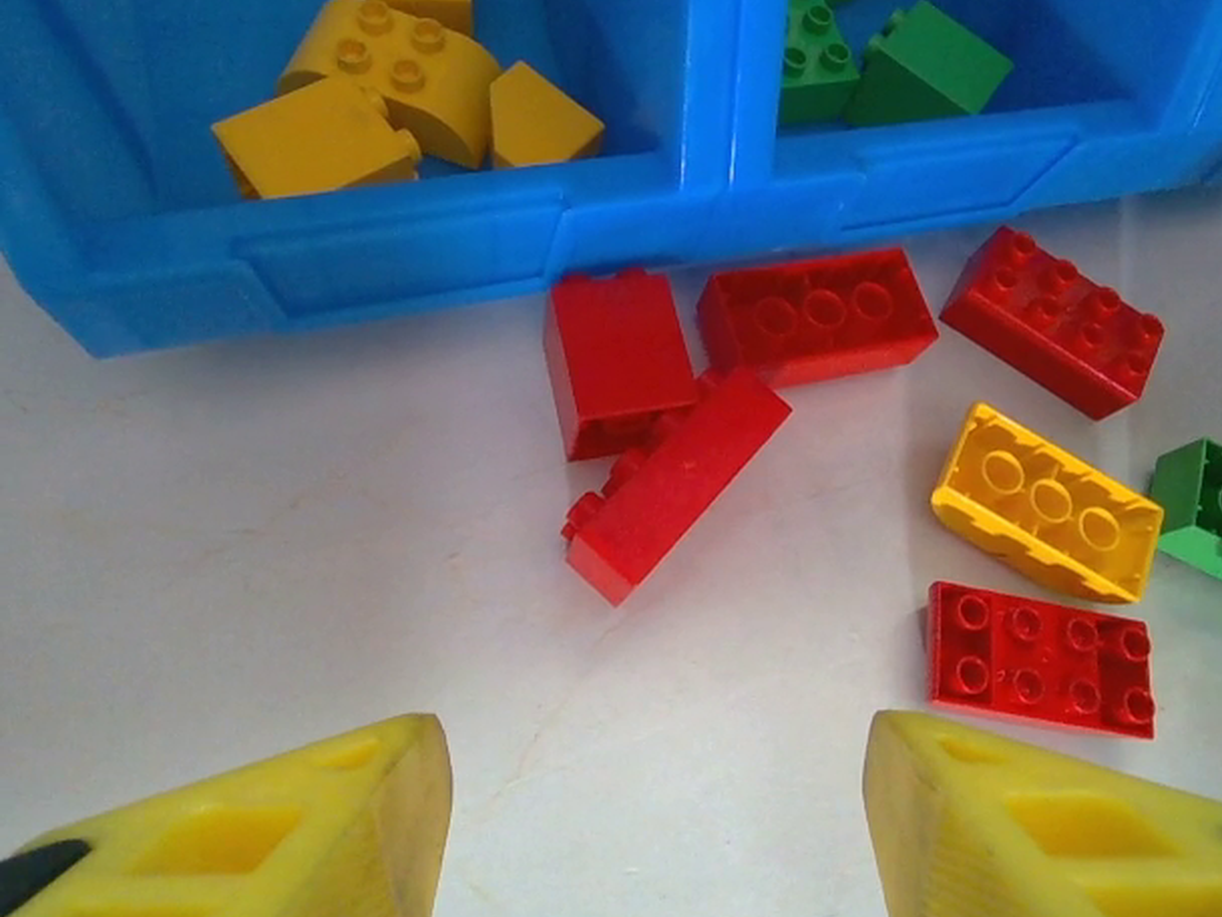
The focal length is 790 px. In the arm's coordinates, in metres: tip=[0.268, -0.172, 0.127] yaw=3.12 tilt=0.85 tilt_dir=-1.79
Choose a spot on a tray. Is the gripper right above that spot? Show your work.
Tray: pixel (402, 270)
Where the gripper would land: (561, 765)
Error right in the picture ≈ -0.044 m
Error up in the picture ≈ 0.107 m
Picture right, in the arm's axes = (cos(yaw), sin(yaw)) = (cos(3.12), sin(3.12)) = (-1.000, 0.022)
Picture up, in the arm's axes = (-sin(yaw), cos(yaw)) = (-0.022, -1.000)
Move = error right × picture right + error up × picture up = -0.044 × (-1.000, 0.022) + 0.107 × (-0.022, -1.000) = (0.042, -0.108) m
New position = tip + move = (0.268, -0.172) + (0.042, -0.108) = (0.310, -0.280) m
Length of the move = √(0.042² + (-0.108)²) = 0.116 m
Lined up (within 0.02 m)? 0.116 ≥ 0.02, so no
